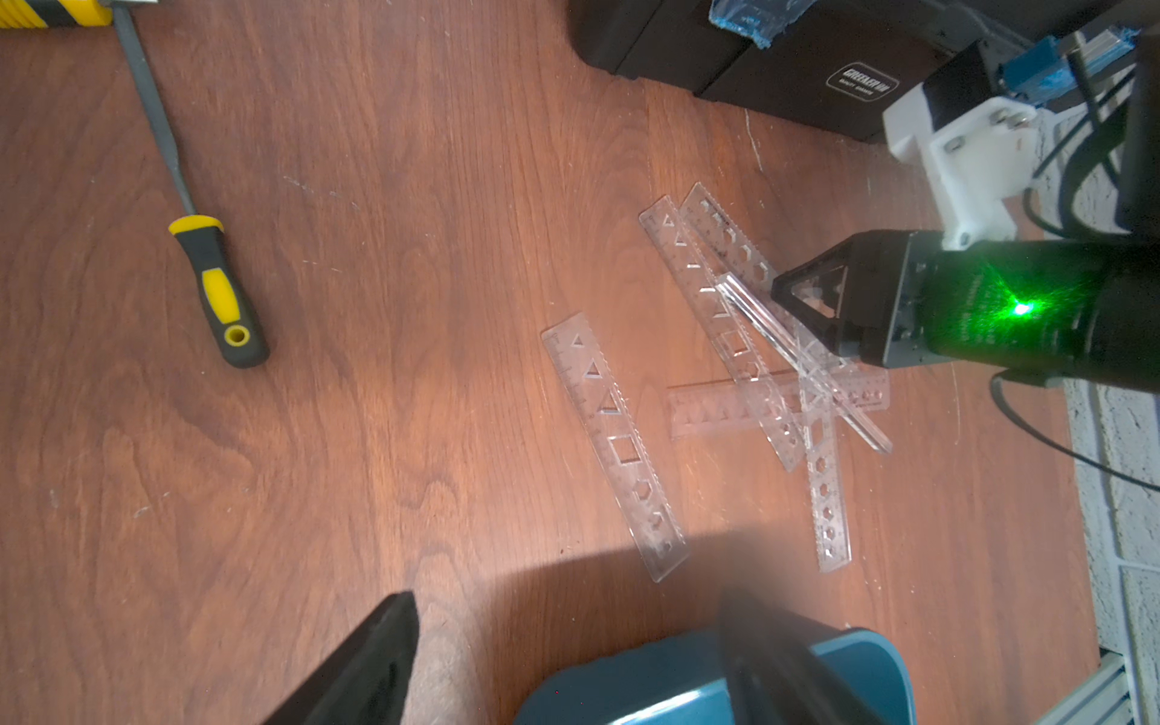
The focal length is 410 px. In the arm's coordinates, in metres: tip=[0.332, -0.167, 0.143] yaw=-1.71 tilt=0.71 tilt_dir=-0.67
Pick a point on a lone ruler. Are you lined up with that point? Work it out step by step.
Lone ruler: at (616, 445)
Going straight down, the gripper lands at: (474, 500)
Error right in the picture ~ 0.085 m
Error up in the picture ~ 0.025 m
Picture right, in the arm's axes = (cos(yaw), sin(yaw)) = (cos(-1.71), sin(-1.71)) = (-0.139, -0.990)
Picture up, in the arm's axes = (-sin(yaw), cos(yaw)) = (0.990, -0.139)
Move = error right * picture right + error up * picture up = 0.085 * (-0.139, -0.990) + 0.025 * (0.990, -0.139) = (0.013, -0.088) m
New position = tip + move = (0.332, -0.167) + (0.013, -0.088) = (0.345, -0.255) m
Distance to move = sqrt(0.013**2 + (-0.088)**2) = 0.089 m
Lined up (within 0.02 m)? 0.089 >= 0.02, so no
